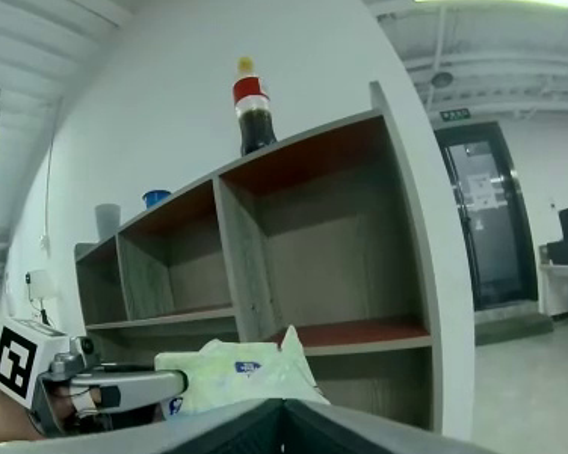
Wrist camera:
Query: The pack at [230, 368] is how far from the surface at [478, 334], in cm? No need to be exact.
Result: ~317 centimeters
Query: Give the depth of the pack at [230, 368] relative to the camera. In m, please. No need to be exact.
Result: 0.16 meters from the camera.
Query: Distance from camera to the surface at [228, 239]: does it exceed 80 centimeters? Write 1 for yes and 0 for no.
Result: 0
